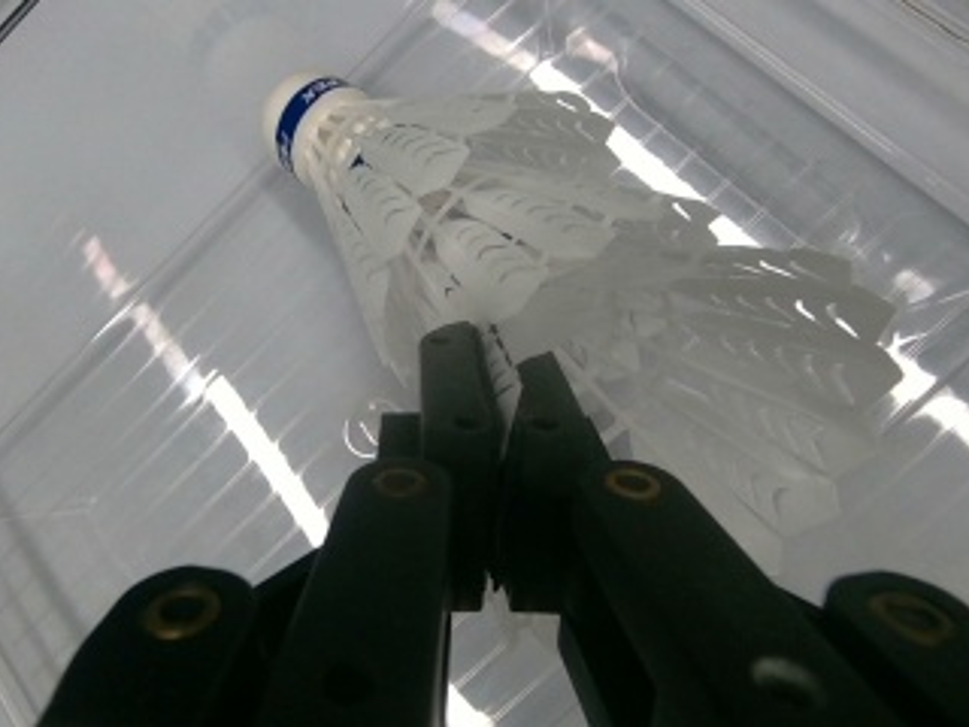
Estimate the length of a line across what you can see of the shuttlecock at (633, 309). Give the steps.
True size ≈ 14.0 cm
Edge pixels: (269, 129), (871, 428)
Size in pixels = sqrt((871 - 269)^2 + (428 - 129)^2) = 672 px
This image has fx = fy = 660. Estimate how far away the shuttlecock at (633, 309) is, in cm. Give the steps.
Depth = focal length * true size / size in pixels = 660 * 14.0 / 672 = 13.8 cm
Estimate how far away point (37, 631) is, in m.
0.181
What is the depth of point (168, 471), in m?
0.178
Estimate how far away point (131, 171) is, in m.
0.197
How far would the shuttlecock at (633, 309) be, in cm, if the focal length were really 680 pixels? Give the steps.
Depth = focal length * true size / size in pixels = 680 * 14.0 / 672 = 14.2 cm
